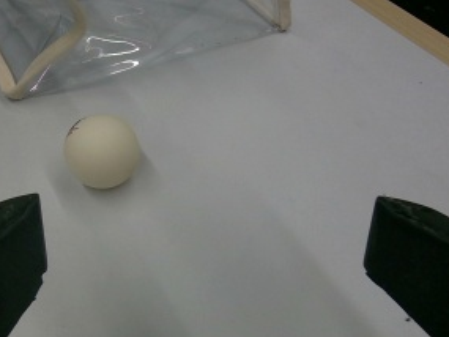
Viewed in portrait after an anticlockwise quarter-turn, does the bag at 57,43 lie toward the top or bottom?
bottom
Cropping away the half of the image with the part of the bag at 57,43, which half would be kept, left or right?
right
